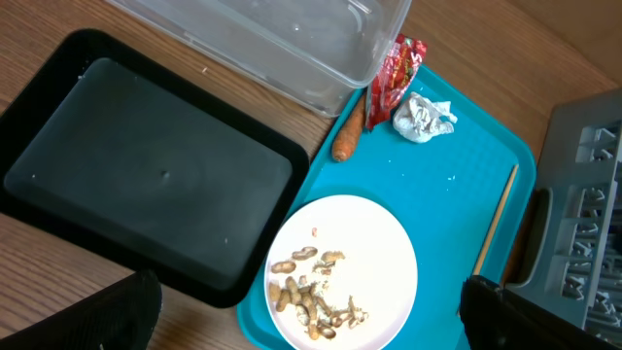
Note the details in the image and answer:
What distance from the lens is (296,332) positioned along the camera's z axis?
0.347 metres

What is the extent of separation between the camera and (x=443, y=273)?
1.372 feet

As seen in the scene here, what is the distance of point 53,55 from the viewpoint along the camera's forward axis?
29.3cm

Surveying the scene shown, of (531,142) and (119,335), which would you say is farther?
(531,142)

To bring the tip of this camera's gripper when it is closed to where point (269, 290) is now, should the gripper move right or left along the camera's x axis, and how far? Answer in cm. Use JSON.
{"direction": "left", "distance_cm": 4.5}

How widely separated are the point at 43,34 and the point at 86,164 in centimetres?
14.5

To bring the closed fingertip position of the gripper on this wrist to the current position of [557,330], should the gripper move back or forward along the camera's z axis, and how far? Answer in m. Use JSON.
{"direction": "back", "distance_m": 0.033}

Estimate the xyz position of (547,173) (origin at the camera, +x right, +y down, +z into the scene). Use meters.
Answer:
(0.358, -0.003, 0.474)

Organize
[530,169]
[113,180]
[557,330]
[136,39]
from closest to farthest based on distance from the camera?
[557,330] → [113,180] → [136,39] → [530,169]

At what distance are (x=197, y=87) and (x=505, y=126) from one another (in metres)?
0.450

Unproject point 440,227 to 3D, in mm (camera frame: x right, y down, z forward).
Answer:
(174, 69, 426)

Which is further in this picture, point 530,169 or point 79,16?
point 530,169

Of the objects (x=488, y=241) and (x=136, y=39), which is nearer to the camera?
(x=136, y=39)

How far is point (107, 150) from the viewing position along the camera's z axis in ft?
1.079

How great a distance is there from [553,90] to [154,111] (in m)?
0.616

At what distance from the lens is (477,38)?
1.634 feet

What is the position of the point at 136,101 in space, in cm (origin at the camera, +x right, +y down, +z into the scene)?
(-19.1, -8.1, 34.2)

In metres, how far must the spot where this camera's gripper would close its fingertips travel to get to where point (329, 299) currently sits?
0.287

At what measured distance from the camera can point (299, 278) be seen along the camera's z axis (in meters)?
0.359

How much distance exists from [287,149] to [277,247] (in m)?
0.114

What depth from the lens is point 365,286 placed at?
1.237 feet

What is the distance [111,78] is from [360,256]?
1.128 ft

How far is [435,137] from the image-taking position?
0.443 metres

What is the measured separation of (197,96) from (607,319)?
0.510 metres

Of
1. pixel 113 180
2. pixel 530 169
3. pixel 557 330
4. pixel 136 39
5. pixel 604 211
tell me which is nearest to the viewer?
pixel 557 330

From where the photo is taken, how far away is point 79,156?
32.1cm

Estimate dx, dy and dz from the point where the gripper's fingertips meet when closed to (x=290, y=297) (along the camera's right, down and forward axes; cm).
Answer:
(-2.3, 10.1, 25.6)
